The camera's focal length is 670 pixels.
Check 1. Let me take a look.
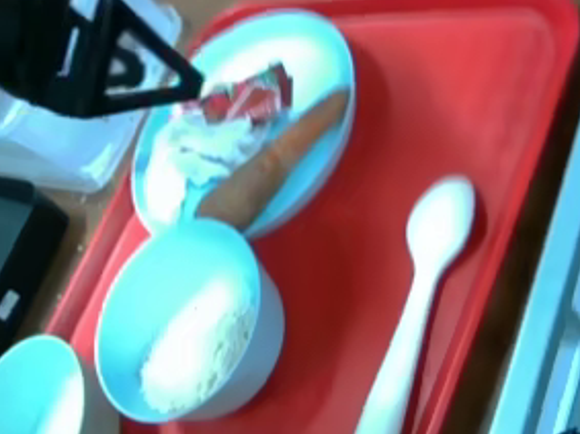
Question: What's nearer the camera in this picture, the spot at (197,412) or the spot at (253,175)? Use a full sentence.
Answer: Looking at the spot at (197,412) and the spot at (253,175), what sits nearer the lens is the spot at (197,412).

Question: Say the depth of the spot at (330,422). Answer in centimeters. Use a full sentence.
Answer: The spot at (330,422) is at a depth of 33.9 centimeters.

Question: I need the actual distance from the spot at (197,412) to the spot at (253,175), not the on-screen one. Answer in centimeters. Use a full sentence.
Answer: The direct distance between the spot at (197,412) and the spot at (253,175) works out to 14.5 centimeters.

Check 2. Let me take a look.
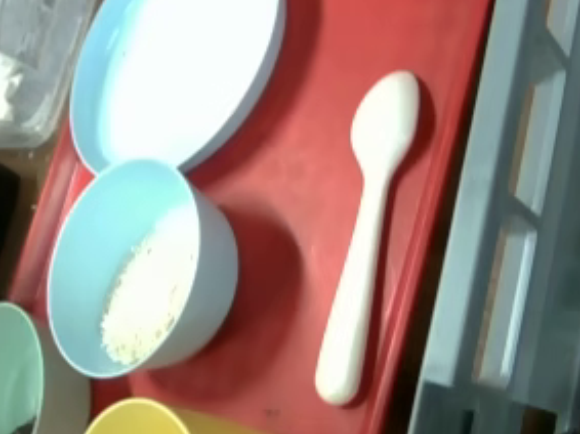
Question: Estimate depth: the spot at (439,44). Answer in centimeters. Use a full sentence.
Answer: The spot at (439,44) sits 31.9 centimeters from the camera.

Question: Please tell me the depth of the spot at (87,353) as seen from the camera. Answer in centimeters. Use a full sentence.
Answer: The spot at (87,353) has a depth from the camera of 35.8 centimeters.

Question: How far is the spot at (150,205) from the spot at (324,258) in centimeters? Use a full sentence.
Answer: A straight line from the spot at (150,205) to the spot at (324,258) would be 11.3 centimeters long.

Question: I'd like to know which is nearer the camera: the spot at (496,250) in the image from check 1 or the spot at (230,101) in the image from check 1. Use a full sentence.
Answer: Checking the spot at (496,250) in the image from check 1 against the spot at (230,101) in the image from check 1, the one with less depth is the spot at (496,250) in the image from check 1.

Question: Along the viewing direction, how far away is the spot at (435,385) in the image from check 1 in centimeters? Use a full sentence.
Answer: Seen from the camera, the spot at (435,385) in the image from check 1 lies at a depth of 31.7 centimeters.

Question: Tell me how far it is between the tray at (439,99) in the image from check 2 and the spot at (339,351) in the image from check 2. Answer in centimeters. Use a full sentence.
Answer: The distance of the tray at (439,99) in the image from check 2 from the spot at (339,351) in the image from check 2 is about 12.3 centimeters.

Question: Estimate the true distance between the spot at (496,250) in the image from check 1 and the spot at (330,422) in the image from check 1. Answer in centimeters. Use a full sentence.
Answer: The vector from the spot at (496,250) in the image from check 1 to the spot at (330,422) in the image from check 1 has a length of 11.8 centimeters.

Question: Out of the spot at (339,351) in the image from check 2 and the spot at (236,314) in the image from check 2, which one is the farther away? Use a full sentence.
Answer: Of the two, the spot at (339,351) in the image from check 2 and the spot at (236,314) in the image from check 2, the farther is the spot at (236,314) in the image from check 2.

